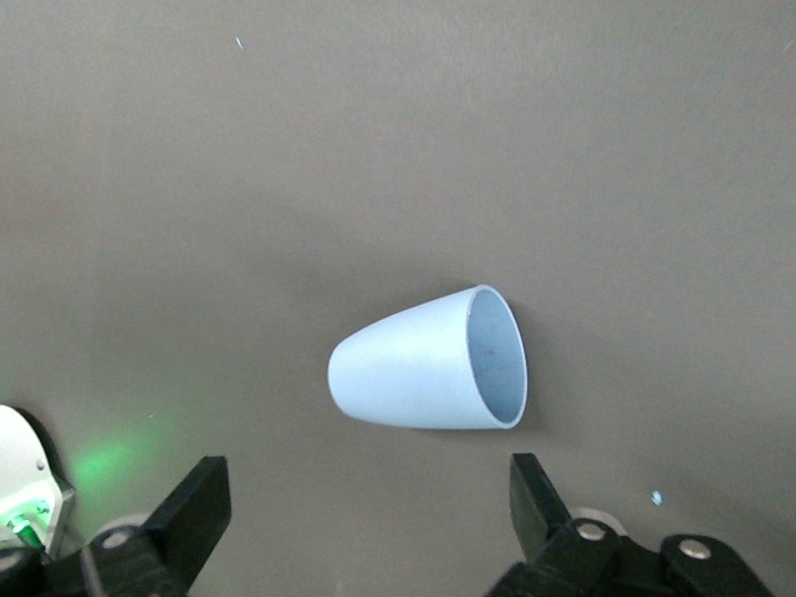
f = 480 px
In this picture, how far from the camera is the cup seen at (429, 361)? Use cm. 24.0 cm
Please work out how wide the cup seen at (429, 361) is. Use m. 0.069 m
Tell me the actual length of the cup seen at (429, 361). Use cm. 11.7 cm
